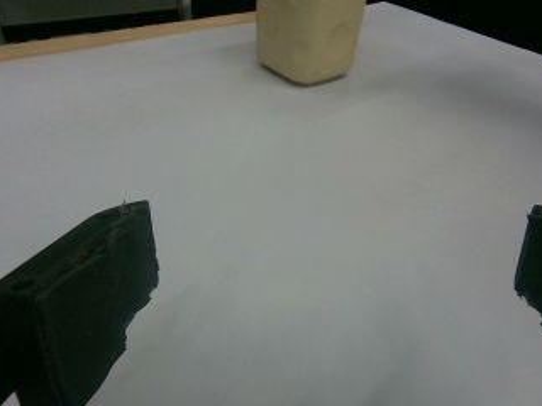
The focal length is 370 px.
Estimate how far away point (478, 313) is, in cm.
18.6
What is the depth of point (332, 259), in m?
0.202
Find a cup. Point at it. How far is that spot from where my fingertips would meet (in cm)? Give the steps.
Where the fingertips would meet: pixel (332, 227), depth ≈ 11.4 cm
Cup: pixel (310, 39), depth ≈ 32.4 cm
Ahead = object depth - fingertip depth = 32.4 - 11.4 = 21.0 cm
Right of the fingertips ≈ -0.2 cm
Down from the fingertips ≈ -15.2 cm
Distance = √(ahead² + right² + down²) = √(21.0² + (-0.2)² + (-15.2)²) = 25.9 cm
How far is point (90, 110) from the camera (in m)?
0.285
